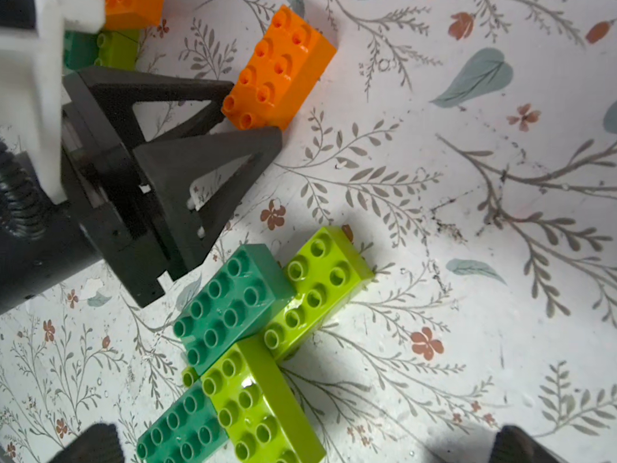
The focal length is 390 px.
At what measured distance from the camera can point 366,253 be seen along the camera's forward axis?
19.9 centimetres

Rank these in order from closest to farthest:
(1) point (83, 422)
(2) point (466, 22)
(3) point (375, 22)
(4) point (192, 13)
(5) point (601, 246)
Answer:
(5) point (601, 246)
(2) point (466, 22)
(3) point (375, 22)
(4) point (192, 13)
(1) point (83, 422)

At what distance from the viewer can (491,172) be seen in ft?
0.56

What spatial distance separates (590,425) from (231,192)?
18.5 cm

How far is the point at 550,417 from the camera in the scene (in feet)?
0.52

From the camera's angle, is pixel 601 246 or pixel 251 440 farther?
pixel 251 440

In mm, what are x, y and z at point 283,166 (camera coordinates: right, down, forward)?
(-14, -35, 225)

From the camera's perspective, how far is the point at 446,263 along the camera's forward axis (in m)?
0.18

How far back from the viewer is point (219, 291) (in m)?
0.20

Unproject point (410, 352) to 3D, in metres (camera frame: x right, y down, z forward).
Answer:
(0.049, 0.054, 0.187)

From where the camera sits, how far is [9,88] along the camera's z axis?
0.416 feet

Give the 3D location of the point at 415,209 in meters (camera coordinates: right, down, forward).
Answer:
(0.052, -0.010, 0.187)

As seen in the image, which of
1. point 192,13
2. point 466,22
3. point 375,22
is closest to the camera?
point 466,22

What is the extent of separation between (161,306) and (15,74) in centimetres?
17.8

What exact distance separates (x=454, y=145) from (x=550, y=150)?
0.125ft

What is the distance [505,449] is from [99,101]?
0.21m

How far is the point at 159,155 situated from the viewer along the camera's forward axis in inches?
6.63

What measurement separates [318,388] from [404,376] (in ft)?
0.16

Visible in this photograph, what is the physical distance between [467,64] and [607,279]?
0.334 feet

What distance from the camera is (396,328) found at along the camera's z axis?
19.1cm

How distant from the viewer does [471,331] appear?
174mm

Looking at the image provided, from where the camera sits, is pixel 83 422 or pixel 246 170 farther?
pixel 83 422
